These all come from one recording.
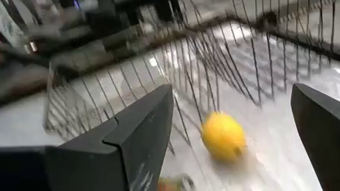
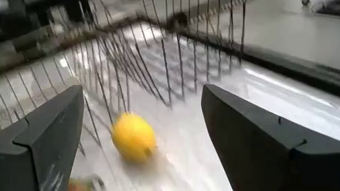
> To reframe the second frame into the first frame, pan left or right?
left
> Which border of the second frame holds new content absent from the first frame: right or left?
right
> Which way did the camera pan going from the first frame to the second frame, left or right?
right
